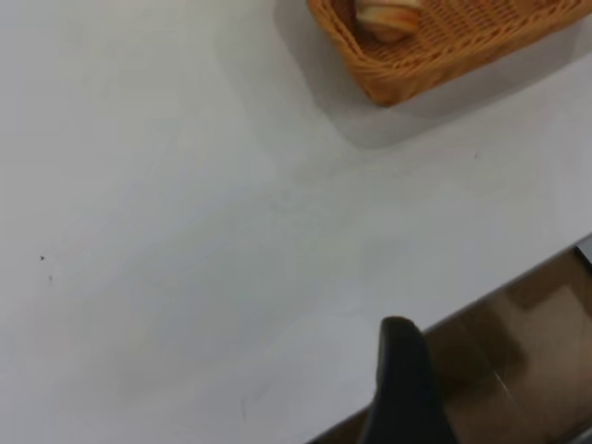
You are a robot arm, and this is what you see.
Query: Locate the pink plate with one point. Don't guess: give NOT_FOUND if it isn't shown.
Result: NOT_FOUND
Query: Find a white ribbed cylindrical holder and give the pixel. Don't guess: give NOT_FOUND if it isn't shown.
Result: NOT_FOUND
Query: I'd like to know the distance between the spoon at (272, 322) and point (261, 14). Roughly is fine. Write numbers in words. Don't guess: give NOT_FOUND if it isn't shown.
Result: NOT_FOUND
